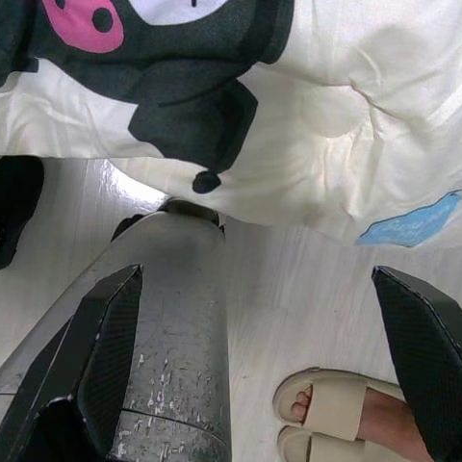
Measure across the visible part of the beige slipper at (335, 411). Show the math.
Physical size ~ 10.9 cm
Edge pixels: (330, 435), (345, 371)
Size in pixels = sqrt((345 - 330)**2 + (435 - 371)**2) = 66 px
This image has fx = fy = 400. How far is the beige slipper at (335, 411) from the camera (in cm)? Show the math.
Distance from the camera = focal length * physical size / size in pixels = 400 * 10.9 / 66 = 66.1 cm
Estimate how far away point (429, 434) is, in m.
0.083
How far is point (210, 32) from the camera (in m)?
0.171
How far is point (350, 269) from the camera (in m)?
0.706
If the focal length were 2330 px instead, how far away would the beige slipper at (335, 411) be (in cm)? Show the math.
Distance from the camera = focal length * physical size / size in pixels = 2330 * 10.9 / 66 = 384.8 cm
